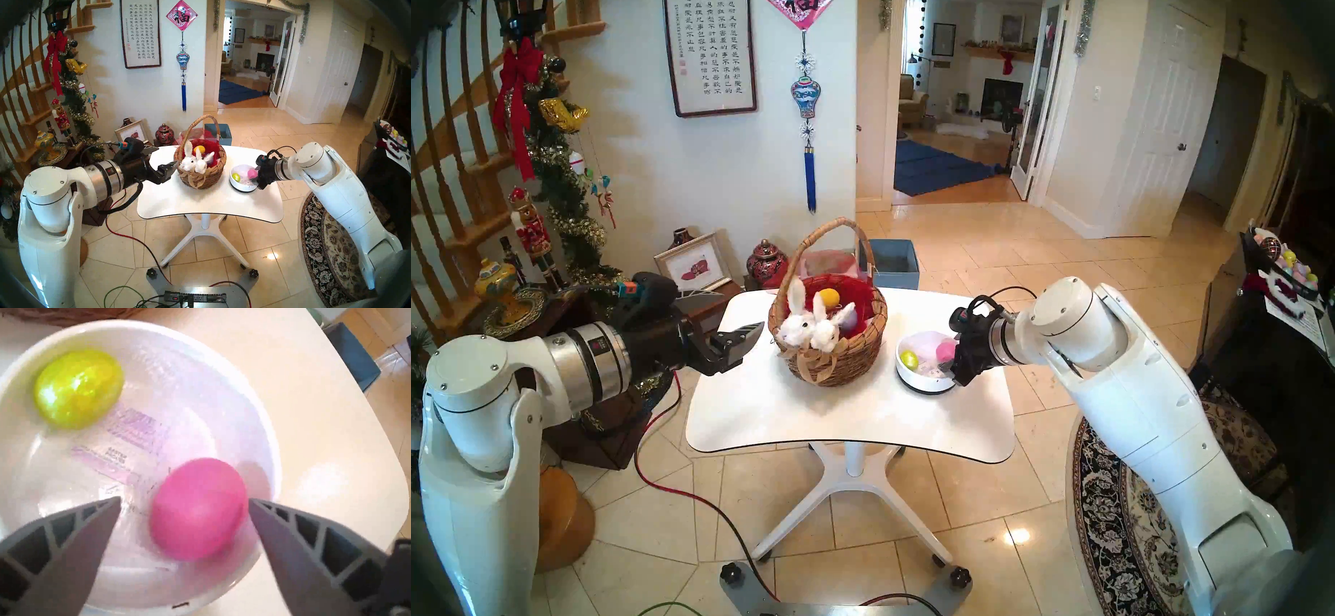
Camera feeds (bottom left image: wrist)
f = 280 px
- Would the shiny green-yellow egg at 79,388 make it through a 2.5 inches-wide passage? Answer yes or no.
- Yes.
